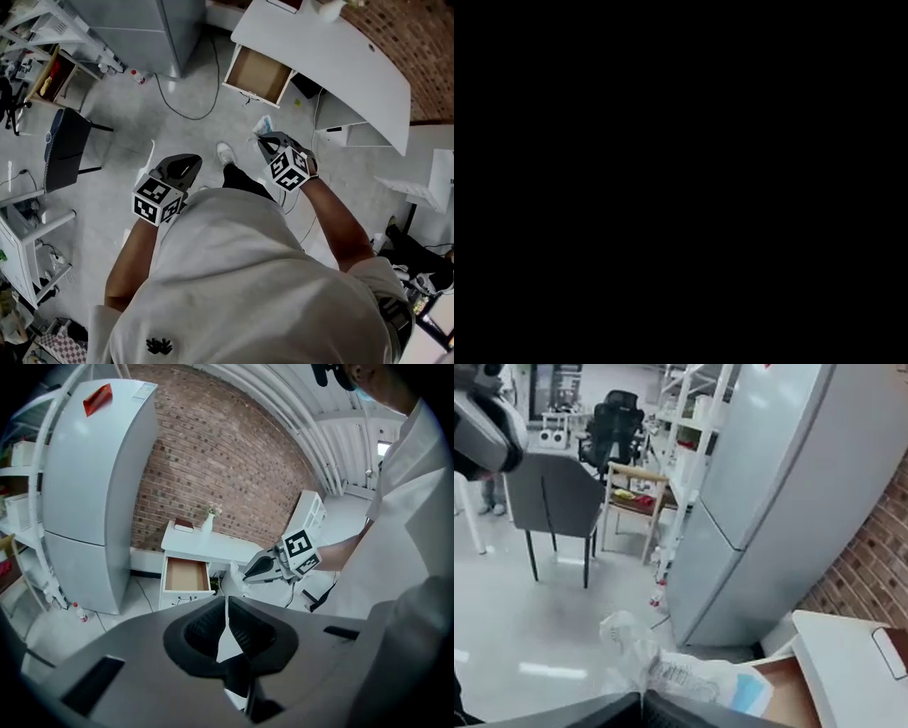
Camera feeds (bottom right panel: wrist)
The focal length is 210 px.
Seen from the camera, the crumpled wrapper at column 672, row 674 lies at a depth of 110 mm.
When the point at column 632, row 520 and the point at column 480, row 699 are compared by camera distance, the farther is the point at column 632, row 520.
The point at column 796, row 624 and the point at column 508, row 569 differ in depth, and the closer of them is the point at column 796, row 624.
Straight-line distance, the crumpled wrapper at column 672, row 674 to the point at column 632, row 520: 2355 mm.
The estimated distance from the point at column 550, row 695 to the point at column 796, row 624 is 1079 mm.
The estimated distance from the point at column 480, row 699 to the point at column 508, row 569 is 942 mm.
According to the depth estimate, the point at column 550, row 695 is 727 mm from the camera.
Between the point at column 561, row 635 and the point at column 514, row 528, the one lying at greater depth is the point at column 514, row 528.
